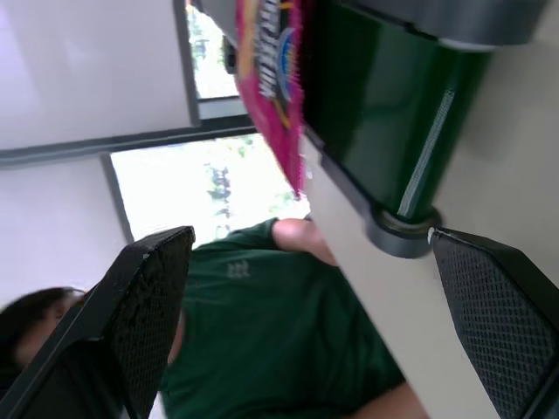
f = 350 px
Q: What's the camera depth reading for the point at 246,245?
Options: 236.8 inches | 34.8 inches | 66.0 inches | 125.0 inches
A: 34.8 inches
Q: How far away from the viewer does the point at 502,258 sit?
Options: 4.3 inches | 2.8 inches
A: 2.8 inches
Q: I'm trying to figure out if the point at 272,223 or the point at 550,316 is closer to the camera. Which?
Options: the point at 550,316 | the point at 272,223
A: the point at 550,316
